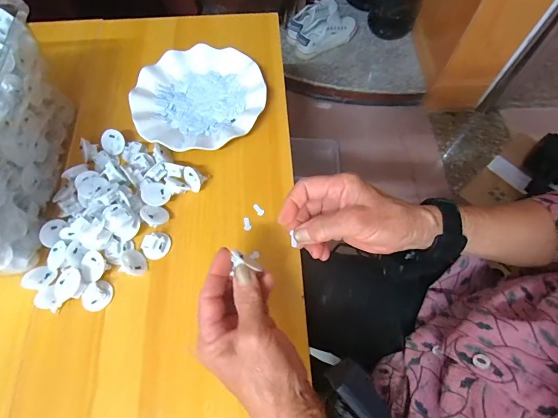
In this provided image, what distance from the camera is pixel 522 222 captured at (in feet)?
1.085

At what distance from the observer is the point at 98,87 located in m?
0.533

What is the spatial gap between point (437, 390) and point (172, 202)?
1.178 ft

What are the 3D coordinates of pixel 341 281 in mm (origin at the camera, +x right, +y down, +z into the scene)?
(77, 90, 410)

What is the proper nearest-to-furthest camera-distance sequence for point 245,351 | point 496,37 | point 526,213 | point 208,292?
1. point 245,351
2. point 208,292
3. point 526,213
4. point 496,37

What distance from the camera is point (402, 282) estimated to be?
0.396 metres

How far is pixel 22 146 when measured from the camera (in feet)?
1.190

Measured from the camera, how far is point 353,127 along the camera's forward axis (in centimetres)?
109.8

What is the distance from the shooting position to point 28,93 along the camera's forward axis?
372 mm

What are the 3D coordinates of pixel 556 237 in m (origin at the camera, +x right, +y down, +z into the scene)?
(0.275, 0.028, 0.329)

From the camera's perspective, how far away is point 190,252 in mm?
400

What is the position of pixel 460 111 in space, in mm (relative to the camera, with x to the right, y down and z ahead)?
(606, -325, 1108)

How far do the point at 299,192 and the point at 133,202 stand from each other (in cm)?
20.4

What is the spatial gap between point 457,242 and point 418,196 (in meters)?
0.667

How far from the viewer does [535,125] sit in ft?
3.652

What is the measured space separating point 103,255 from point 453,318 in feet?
1.289

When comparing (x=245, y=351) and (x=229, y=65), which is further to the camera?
(x=229, y=65)

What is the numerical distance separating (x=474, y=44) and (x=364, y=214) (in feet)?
3.058

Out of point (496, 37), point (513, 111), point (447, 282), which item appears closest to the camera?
point (447, 282)

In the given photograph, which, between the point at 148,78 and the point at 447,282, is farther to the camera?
the point at 148,78

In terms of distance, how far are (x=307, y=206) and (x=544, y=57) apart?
1230 mm

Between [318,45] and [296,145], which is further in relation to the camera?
[318,45]

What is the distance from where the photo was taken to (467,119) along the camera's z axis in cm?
110.5
